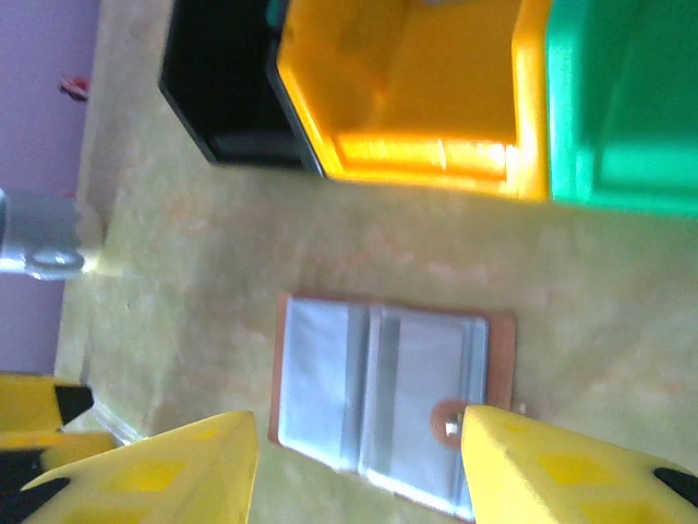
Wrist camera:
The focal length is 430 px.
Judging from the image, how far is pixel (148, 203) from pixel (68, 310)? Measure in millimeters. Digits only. 229
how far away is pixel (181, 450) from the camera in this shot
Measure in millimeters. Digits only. 72
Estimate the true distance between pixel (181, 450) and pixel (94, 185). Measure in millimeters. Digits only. 549
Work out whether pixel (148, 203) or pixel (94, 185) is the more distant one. pixel (94, 185)
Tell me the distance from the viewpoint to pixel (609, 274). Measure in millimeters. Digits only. 181
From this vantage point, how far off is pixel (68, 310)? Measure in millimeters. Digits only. 544
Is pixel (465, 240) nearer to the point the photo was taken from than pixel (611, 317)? no
